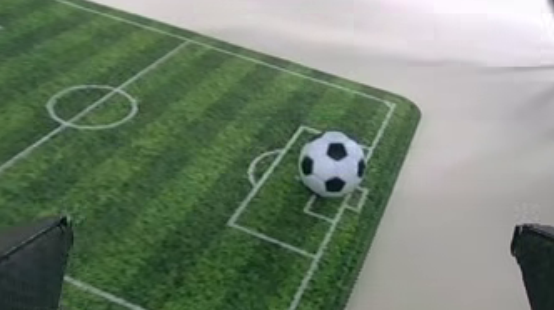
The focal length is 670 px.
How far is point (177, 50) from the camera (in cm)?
31.2
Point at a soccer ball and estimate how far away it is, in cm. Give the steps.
Location: (331, 159)
Edges: (299, 165), (364, 165)
Size in pixels = 364 - 299 = 65 px
Physical size: about 2.2 cm
Distance = focal length * physical size / size in pixels = 670 * 2.2 / 65 = 22.7 cm
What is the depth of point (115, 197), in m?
0.209
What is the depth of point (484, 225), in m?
0.233
